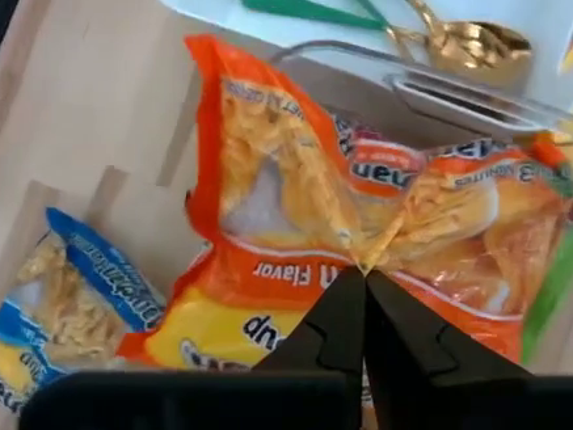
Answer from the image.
Please compute the straight-line distance between the surface at (169, 113) and the surface at (560, 114). [centimeters] 21.7
Give the depth of the surface at (560, 114) relative to the camera. [centimeters] 15.0
Using depth, how far is the surface at (535, 58) from the surface at (158, 151) in centimeters? 22.3
So how far away from us is the surface at (169, 113) in this picture in centimeters? 27.5
Between the surface at (535, 58) and the surface at (28, 316), which is at greater depth? surface at (28, 316)
Is it more than 40 cm from the camera to the surface at (158, 151)? Yes or no? No.
Camera-to-surface at (87, 416) range in centimeters? 3.7
Camera-to-surface at (217, 257) range in centimeters? 14.5
